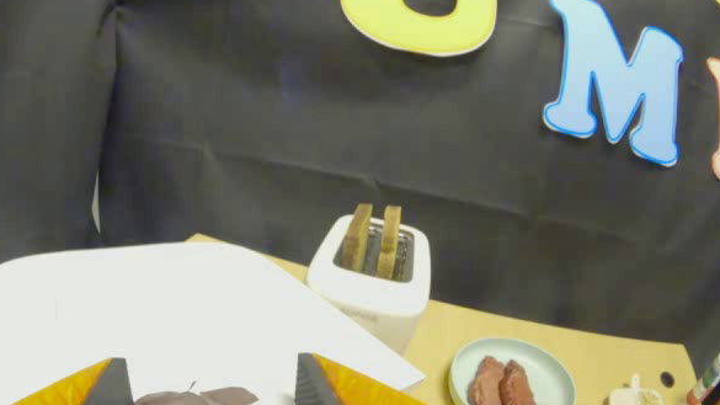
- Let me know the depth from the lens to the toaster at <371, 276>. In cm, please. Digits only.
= 46.3
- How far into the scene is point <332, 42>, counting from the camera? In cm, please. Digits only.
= 72.4
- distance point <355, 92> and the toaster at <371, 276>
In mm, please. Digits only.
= 442
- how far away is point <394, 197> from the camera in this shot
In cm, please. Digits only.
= 79.4
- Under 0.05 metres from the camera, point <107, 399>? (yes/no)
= no
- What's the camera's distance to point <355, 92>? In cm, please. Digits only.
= 74.8
